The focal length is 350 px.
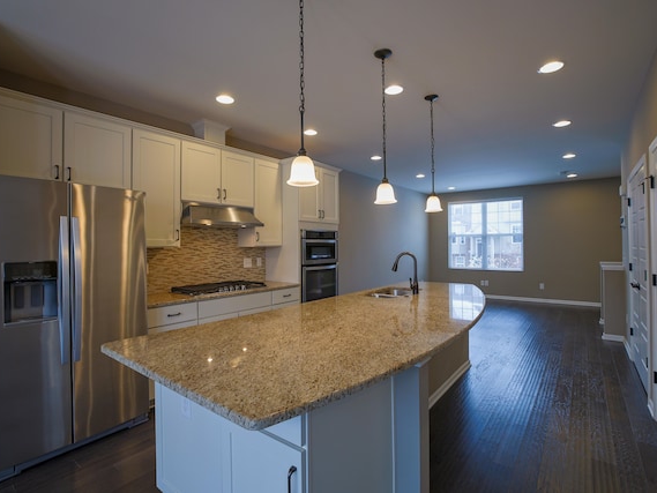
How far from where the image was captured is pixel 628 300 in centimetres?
415

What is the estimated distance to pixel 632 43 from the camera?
2232 mm

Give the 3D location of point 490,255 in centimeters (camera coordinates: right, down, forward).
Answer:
(381, 22, 822)

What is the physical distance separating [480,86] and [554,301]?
6322 millimetres

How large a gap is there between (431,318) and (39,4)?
2.70m

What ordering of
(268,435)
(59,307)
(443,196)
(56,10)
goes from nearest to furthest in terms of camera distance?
(268,435), (56,10), (59,307), (443,196)

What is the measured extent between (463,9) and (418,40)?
0.34m

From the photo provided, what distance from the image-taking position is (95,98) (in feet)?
9.76

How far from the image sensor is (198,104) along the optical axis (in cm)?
314

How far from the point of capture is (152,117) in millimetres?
3374

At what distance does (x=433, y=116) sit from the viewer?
3463 mm

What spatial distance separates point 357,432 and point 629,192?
4.13m

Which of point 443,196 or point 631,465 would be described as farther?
point 443,196

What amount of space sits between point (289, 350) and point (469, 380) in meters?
2.59

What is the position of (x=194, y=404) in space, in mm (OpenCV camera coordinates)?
(-595, 705, 1577)

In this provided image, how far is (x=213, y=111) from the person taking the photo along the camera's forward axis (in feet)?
10.8

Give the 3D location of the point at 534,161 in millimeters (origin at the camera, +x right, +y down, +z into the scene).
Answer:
(3161, -1311, 5358)

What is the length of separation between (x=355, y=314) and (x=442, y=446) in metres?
1.08

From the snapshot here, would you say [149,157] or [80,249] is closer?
[80,249]

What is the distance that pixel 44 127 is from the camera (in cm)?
244

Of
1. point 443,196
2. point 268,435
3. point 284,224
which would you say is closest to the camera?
point 268,435

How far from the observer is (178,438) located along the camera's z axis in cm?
169

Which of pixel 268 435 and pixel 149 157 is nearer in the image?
pixel 268 435
